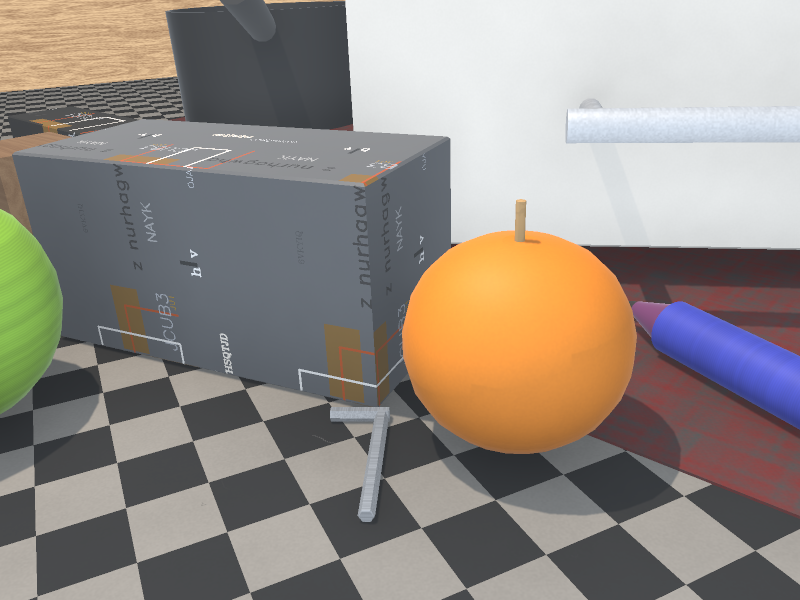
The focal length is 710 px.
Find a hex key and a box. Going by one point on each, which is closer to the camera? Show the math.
Hex key: at (373, 453), depth ≈ 18.5 cm
Box: at (244, 245), depth ≈ 20.5 cm
Comparison: 18.5 < 20.5
Closer to the camera: hex key
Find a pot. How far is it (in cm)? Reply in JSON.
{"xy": [265, 65], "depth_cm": 55.6}
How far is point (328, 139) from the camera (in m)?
0.232
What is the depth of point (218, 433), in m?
0.202
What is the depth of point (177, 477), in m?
0.185
